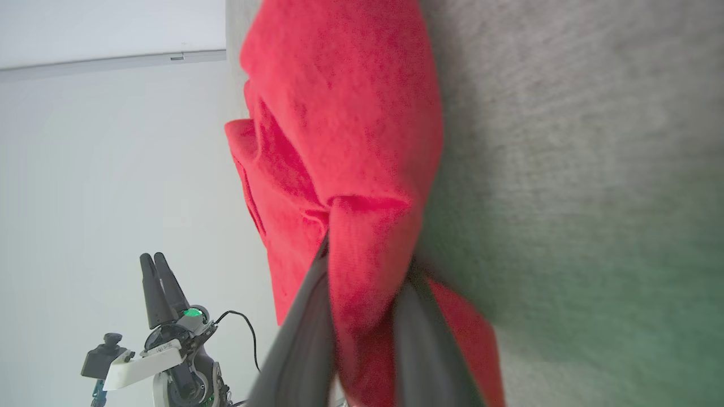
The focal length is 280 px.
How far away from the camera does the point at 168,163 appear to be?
81.3cm

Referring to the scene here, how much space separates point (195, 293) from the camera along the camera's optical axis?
0.851 metres

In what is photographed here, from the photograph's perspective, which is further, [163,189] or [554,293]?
[163,189]

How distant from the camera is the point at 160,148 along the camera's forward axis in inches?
31.61

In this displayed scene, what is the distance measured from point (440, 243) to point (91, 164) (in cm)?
97.5

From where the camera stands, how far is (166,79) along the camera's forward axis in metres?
0.808

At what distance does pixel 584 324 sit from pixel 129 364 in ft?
1.228

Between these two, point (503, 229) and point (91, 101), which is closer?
point (503, 229)

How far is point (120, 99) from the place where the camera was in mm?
755

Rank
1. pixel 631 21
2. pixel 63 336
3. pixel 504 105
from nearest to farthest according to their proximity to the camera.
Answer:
pixel 631 21 < pixel 504 105 < pixel 63 336

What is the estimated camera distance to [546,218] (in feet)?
0.234

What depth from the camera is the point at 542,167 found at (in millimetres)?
68

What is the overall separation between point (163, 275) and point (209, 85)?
754 millimetres

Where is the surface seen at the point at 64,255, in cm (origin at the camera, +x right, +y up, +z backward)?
(-76.9, -14.3, -68.2)

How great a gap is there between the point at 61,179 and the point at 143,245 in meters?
0.257

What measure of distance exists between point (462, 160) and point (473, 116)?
0.014m

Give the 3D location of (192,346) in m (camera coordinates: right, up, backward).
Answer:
(-0.189, -0.165, -0.306)

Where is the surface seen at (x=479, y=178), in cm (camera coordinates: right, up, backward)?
(3.6, 0.7, -8.4)

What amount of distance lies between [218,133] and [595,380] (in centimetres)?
98.5

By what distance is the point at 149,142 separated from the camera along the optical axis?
790 mm

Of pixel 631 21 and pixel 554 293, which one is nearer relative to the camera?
pixel 631 21

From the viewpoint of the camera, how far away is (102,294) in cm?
73.2

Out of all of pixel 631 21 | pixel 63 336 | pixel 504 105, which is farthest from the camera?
pixel 63 336
